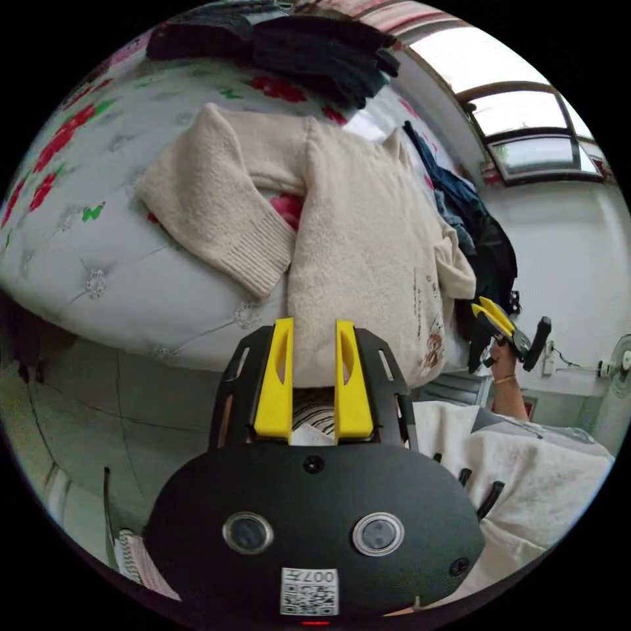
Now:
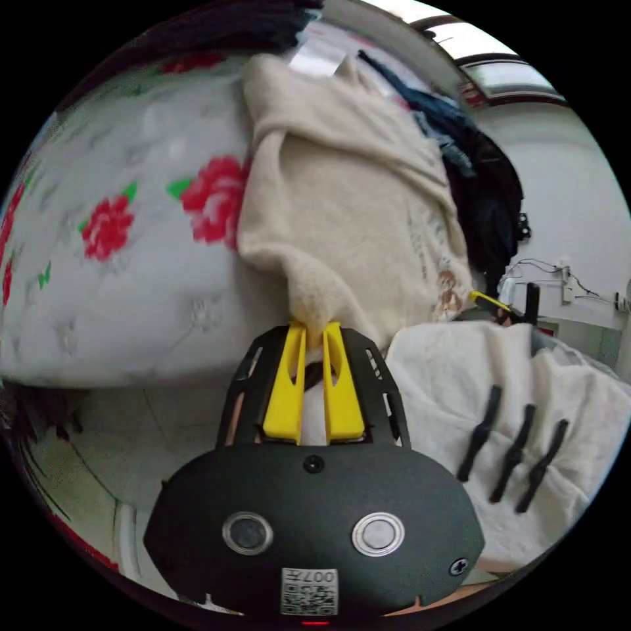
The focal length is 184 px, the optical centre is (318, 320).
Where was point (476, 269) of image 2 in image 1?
[462, 338]
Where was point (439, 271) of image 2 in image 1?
[430, 333]
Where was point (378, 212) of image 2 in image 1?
[393, 275]
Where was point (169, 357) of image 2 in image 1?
[202, 339]
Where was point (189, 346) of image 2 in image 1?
[225, 336]
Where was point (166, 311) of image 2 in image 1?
[217, 299]
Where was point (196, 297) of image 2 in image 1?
[246, 298]
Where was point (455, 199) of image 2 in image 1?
hidden
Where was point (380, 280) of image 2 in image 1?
[384, 329]
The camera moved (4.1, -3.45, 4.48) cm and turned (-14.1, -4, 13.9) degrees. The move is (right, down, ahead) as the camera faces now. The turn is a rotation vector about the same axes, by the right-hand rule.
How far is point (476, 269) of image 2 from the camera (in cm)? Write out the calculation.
Same point in image 1: (462, 338)
Lens distortion: too large to triangulate
Depth by eye ≈ 56.9 cm
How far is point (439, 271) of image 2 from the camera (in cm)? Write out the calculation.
Same point in image 1: (430, 333)
Lens distortion: too large to triangulate
Depth by eye ≈ 34.4 cm
